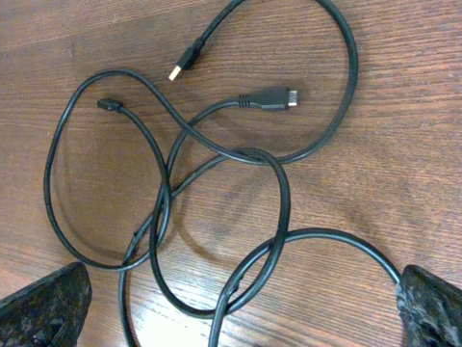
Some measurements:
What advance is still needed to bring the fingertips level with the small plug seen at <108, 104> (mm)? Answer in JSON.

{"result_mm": 220}

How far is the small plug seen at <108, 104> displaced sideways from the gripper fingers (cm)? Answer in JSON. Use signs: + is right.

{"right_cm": -12.9}

